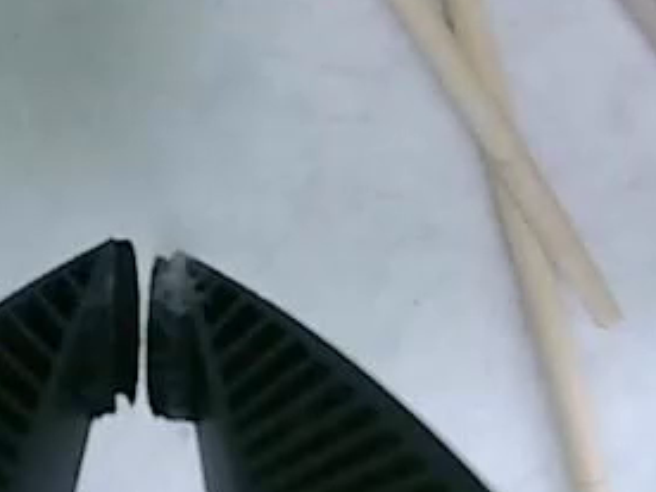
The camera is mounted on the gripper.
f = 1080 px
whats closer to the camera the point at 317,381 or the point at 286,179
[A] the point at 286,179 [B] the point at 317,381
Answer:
B
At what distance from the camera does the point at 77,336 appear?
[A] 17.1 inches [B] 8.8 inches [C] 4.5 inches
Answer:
C
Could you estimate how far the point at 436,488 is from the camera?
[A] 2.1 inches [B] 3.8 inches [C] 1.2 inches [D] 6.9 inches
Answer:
B
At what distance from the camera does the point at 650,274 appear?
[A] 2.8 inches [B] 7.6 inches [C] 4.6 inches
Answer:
B
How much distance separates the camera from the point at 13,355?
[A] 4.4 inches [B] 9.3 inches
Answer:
A
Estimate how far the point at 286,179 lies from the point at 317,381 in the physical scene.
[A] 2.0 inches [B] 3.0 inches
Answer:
B
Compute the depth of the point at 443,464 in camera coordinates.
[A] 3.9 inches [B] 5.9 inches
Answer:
A
